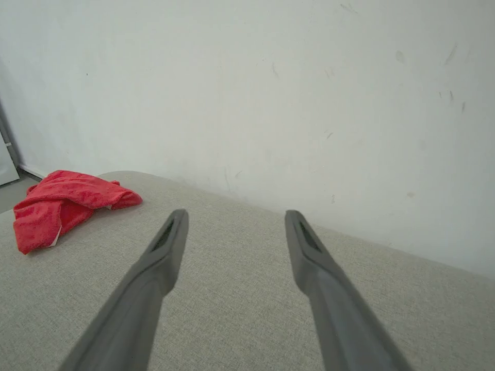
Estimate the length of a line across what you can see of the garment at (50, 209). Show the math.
Actual span ≈ 15.5 cm
Edges: (14, 227), (109, 181)
Apparent span = sqrt((109 - 14)^2 + (227 - 181)^2) = 106 px
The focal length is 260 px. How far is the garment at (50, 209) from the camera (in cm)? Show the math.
Distance from the camera = focal length * actual span / apparent span = 260 * 15.5 / 106 = 38.0 cm
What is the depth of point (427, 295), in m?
0.290
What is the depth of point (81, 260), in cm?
32.7
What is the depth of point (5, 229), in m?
0.406
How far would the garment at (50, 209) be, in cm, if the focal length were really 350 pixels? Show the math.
Distance from the camera = focal length * actual span / apparent span = 350 * 15.5 / 106 = 51.2 cm
